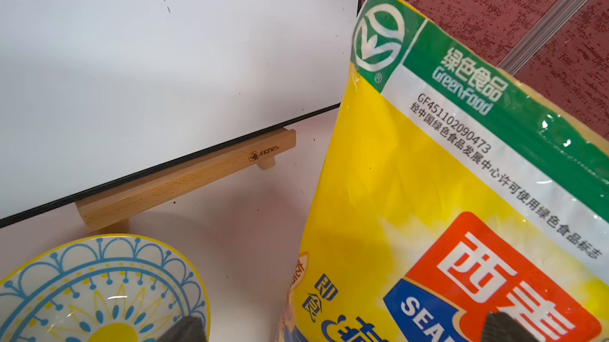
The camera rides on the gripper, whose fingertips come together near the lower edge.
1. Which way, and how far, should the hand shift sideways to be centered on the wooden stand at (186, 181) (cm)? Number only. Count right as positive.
-13.4
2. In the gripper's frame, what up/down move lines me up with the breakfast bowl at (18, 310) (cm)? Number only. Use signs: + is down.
6.6
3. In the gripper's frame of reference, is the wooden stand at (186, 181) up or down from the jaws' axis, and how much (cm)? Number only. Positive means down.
4.0
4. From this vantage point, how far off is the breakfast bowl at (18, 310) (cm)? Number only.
17.5
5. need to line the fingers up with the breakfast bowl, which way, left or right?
left
